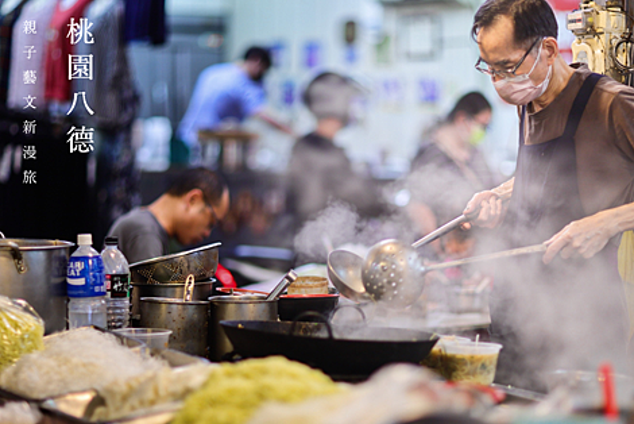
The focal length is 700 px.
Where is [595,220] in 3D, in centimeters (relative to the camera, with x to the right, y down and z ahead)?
(89, 3, 220)

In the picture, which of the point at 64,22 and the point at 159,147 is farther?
the point at 159,147

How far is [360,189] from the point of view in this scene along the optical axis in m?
5.15

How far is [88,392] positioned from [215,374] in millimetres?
407

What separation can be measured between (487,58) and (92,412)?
70.1 inches

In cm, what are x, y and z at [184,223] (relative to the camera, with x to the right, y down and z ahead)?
(-72, 6, 380)

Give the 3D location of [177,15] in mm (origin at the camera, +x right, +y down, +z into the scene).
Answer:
(-1922, -2707, 9764)

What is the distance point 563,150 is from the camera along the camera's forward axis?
8.36 ft

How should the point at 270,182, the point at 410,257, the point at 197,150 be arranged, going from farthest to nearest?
the point at 197,150 > the point at 270,182 > the point at 410,257

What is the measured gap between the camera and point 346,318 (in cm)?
221

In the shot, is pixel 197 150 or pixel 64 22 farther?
pixel 197 150

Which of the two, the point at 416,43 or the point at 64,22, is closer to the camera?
the point at 64,22

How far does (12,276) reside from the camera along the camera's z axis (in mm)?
2121

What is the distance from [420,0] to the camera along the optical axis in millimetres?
8167

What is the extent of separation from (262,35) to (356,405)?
8932mm

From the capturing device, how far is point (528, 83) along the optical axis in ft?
8.18

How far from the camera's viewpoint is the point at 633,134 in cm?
235

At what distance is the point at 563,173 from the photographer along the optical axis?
2564mm

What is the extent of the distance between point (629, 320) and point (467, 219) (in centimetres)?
90

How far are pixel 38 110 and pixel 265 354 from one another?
428cm

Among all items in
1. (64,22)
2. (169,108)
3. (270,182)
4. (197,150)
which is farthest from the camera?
(169,108)

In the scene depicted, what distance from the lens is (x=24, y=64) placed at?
525cm

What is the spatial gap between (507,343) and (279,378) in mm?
1794
